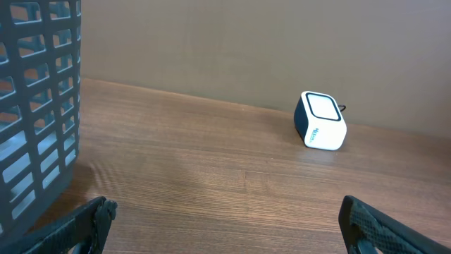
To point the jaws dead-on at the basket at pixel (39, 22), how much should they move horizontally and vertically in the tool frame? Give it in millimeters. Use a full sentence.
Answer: Aligning the claw with the basket at pixel (39, 22) in the gripper frame takes 140mm left and 68mm up.
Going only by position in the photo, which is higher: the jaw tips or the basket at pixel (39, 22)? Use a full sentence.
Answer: In the photo, the basket at pixel (39, 22) appears higher than the jaw tips.
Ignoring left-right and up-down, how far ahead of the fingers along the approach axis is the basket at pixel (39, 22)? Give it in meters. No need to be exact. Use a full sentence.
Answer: The approach depth from the fingertips to the basket at pixel (39, 22) is about 0.12m.
